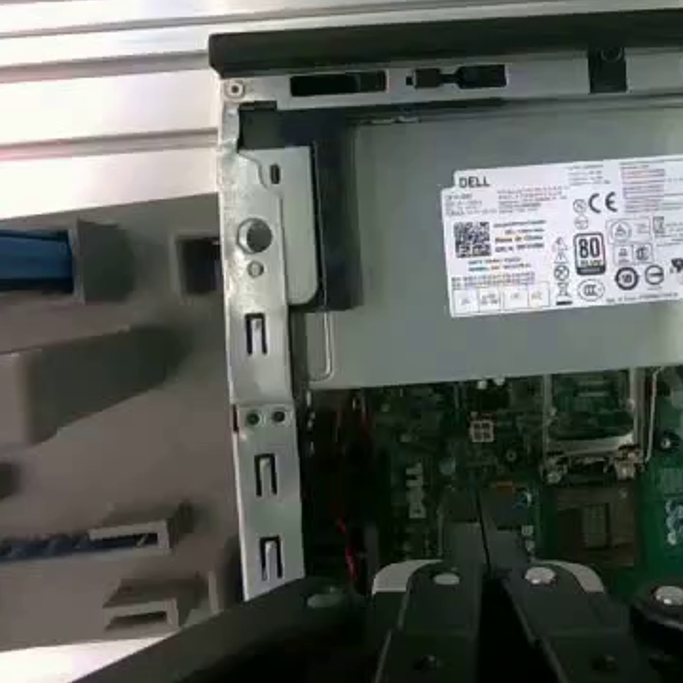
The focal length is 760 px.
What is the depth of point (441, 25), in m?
0.209
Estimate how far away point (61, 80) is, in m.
0.378
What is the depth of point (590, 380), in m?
0.360
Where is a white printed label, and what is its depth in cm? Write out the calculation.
Location: (585, 234)
Edge pixels: (569, 163), (581, 305)
Apparent size = √((581 - 569)² + (305 - 163)²) = 143 px
Physical size ≈ 4.1 cm
Distance = focal length · physical size / apparent size = 760 · 4.1 / 143 = 21.8 cm
